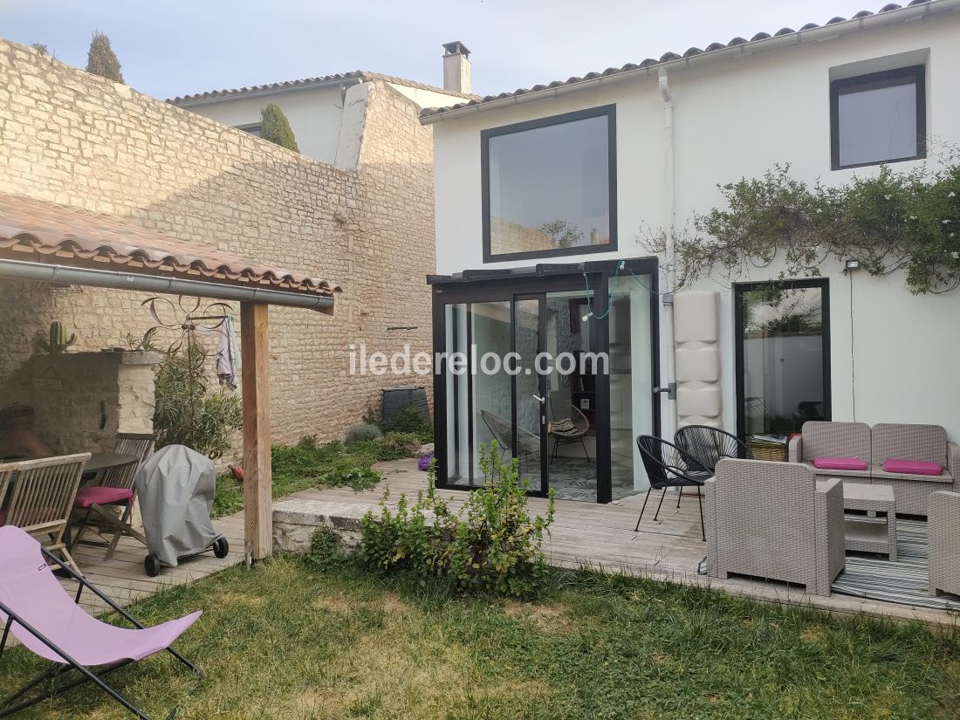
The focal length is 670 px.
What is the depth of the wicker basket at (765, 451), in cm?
653.7
